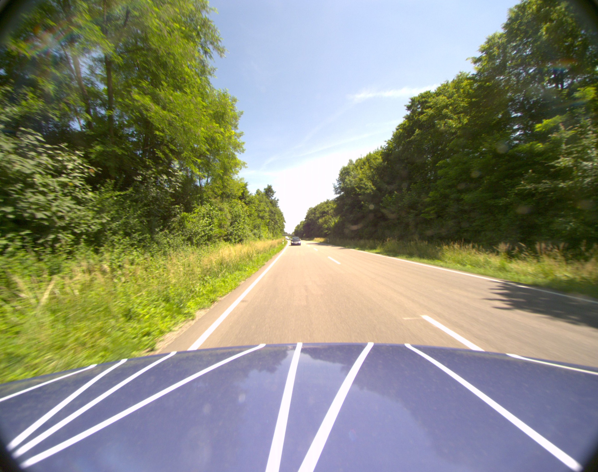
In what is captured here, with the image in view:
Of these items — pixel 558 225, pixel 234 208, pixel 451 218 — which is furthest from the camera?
pixel 234 208

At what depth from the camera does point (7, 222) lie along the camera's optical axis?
14.0ft

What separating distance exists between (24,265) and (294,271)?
7924 millimetres

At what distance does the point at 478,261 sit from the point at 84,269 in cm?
1387

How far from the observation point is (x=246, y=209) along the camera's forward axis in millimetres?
23032

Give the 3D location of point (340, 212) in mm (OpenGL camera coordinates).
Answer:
(8647, 5628, -45324)

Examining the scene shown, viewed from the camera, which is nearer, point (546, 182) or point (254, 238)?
point (546, 182)

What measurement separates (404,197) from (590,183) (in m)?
16.9

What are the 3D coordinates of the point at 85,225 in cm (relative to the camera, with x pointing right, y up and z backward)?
(-604, 36, -590)

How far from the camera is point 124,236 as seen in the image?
7118 mm

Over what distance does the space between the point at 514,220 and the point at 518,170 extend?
3.55m

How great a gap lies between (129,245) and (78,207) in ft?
5.78

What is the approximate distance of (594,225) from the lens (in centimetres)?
844

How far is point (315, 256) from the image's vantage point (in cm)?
1743

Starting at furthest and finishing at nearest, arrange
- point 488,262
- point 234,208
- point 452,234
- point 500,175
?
1. point 234,208
2. point 452,234
3. point 500,175
4. point 488,262

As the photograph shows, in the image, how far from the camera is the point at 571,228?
8460 millimetres

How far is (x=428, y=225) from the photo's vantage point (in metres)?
19.3

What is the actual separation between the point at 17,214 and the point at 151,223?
179 inches

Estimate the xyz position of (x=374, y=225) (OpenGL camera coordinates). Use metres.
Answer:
(11.18, 2.00, -31.74)

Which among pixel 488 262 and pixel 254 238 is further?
pixel 254 238

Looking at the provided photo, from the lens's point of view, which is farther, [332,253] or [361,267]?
[332,253]

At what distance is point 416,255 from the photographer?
14.1 metres

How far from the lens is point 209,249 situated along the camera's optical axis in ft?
44.4
